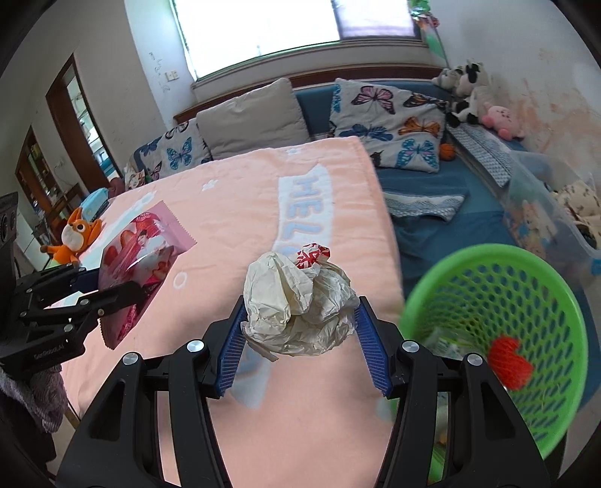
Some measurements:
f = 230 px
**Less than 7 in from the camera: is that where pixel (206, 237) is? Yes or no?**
No.

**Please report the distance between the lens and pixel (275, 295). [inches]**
3.7 in.

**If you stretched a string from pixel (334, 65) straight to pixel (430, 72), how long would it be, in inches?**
30.0 in.

